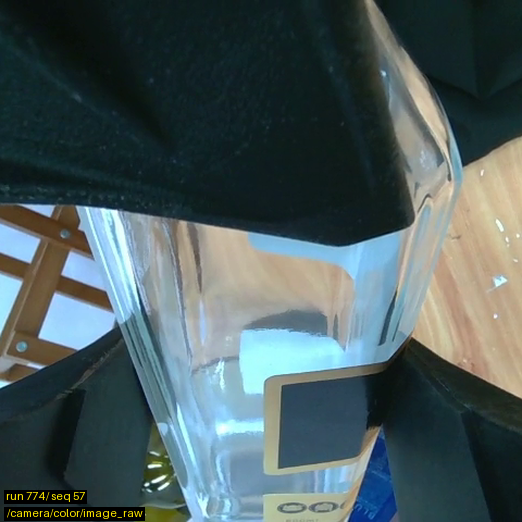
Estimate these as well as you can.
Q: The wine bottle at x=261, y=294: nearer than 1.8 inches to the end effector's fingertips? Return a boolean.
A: False
